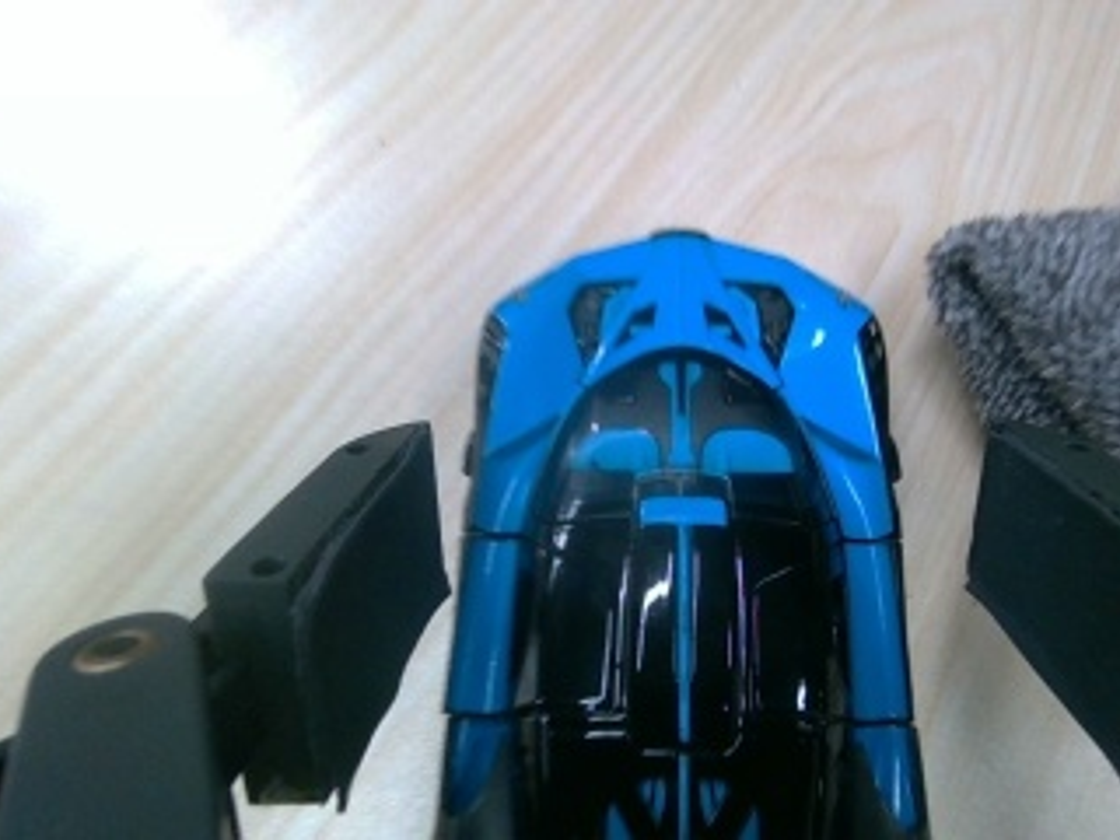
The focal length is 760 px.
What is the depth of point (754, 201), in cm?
16.9
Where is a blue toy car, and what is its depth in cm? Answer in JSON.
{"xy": [680, 684], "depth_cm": 9.1}
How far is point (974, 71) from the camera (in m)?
0.184
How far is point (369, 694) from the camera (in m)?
0.078
